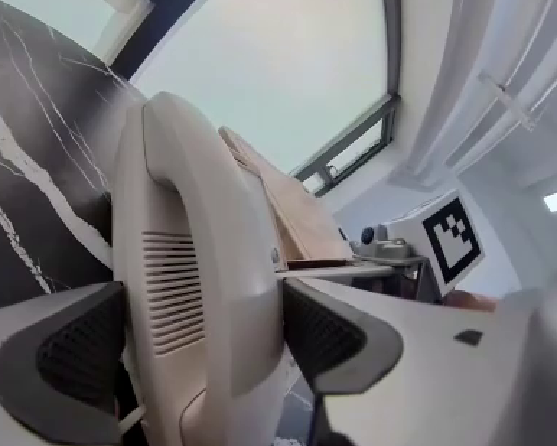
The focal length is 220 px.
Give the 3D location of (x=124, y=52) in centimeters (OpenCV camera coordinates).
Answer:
(-37.6, -44.1, 35.7)

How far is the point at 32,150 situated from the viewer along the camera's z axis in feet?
0.25

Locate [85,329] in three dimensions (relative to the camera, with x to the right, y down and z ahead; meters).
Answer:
(-0.073, 0.049, 0.065)

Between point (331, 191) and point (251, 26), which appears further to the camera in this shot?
point (331, 191)

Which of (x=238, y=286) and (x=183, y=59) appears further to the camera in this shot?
(x=183, y=59)

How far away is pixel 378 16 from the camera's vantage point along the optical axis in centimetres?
84.9

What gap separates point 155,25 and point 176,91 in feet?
1.04

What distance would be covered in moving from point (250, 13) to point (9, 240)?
2.873 ft

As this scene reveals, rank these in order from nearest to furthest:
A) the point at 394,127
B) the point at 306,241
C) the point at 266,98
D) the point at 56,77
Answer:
the point at 56,77 < the point at 306,241 < the point at 266,98 < the point at 394,127

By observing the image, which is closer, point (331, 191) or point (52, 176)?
point (52, 176)

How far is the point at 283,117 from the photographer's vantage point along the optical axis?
1151mm

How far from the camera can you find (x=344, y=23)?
2.584 feet

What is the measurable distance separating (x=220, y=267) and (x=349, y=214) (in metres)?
2.95

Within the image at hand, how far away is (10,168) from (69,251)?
6.4 centimetres

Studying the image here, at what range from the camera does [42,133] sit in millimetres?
84

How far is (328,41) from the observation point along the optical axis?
32.88 inches

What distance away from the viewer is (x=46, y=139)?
3.42 inches

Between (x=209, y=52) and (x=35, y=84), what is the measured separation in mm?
701

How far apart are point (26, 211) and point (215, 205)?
0.10 metres

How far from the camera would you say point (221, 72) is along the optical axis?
69.2 cm

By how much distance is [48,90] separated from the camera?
0.315 ft

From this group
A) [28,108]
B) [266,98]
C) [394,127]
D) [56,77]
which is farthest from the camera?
[394,127]

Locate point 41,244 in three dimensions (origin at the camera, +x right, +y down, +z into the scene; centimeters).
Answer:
(-11.4, 1.8, 6.9)
